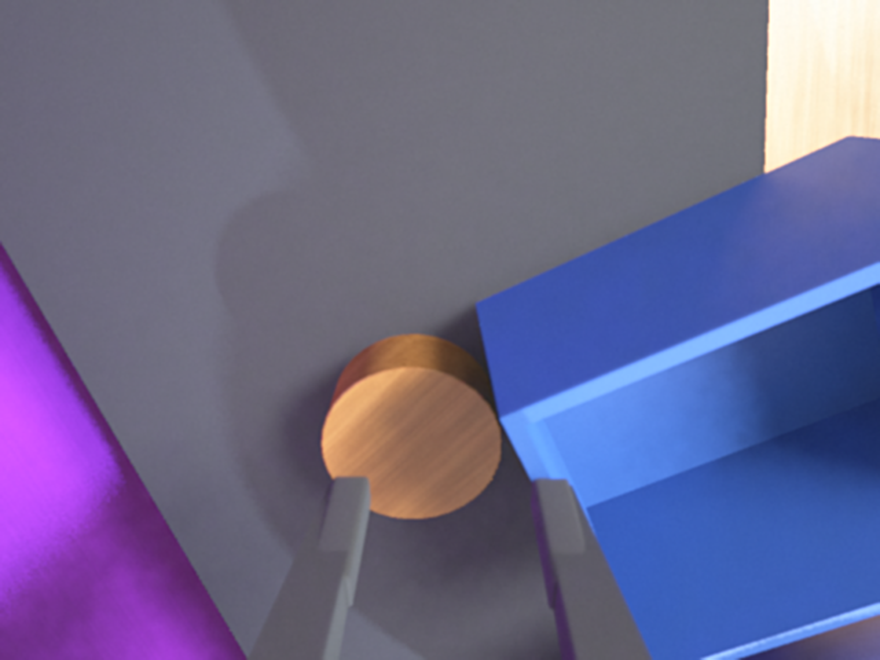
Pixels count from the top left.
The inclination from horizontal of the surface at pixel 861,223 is 90°.
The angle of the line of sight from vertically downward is 23°.
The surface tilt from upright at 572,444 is 90°.
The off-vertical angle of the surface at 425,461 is 90°.
